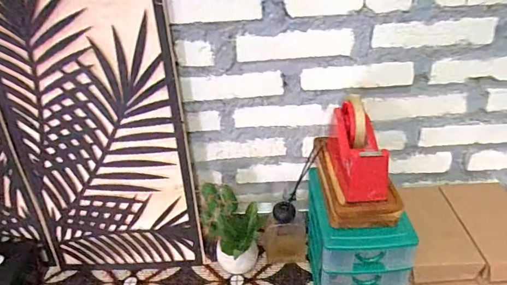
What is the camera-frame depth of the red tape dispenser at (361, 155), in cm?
59.8
